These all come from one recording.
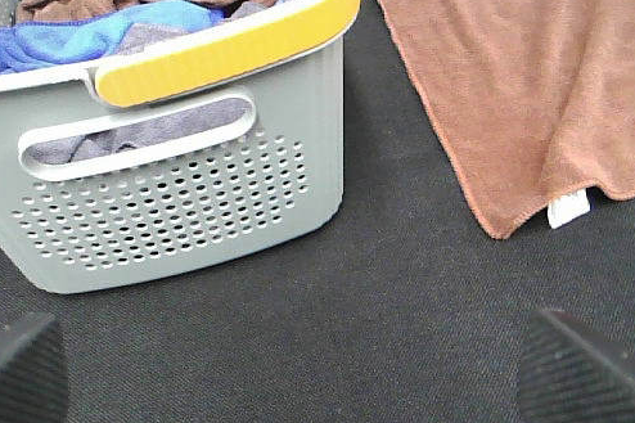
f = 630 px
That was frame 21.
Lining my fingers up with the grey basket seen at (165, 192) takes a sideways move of 7.0 cm to the left.
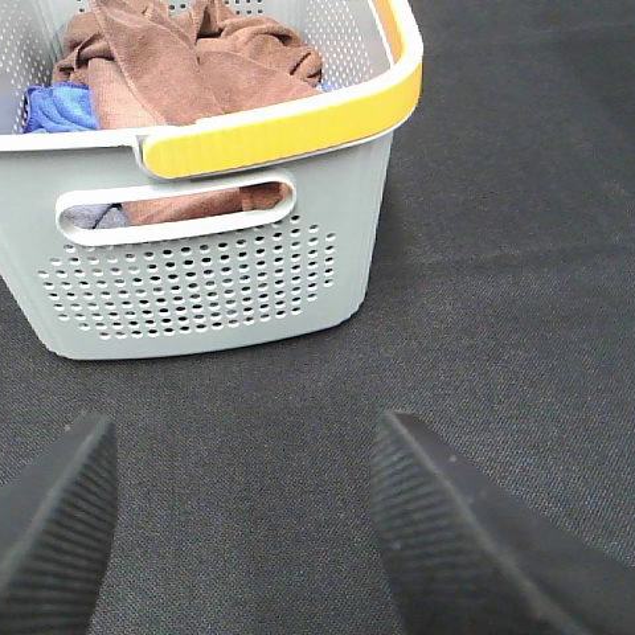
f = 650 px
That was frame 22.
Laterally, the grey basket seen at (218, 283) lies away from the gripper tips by 0.9 cm to the left.
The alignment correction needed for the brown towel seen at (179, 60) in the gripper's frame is 4.2 cm to the left and 5.8 cm up.
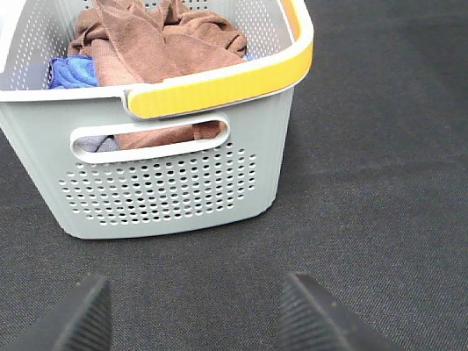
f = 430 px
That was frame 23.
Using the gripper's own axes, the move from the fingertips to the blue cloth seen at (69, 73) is 13.7 cm to the left, 2.2 cm up and 41.9 cm forward.
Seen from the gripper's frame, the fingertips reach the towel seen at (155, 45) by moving 3.8 cm to the left, 5.2 cm up and 43.3 cm forward.
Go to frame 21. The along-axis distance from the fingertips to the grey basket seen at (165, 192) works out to 24.1 cm.
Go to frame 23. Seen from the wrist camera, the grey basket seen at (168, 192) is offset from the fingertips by 1.9 cm to the left.
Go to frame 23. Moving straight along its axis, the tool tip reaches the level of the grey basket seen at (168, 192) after 25.7 cm.
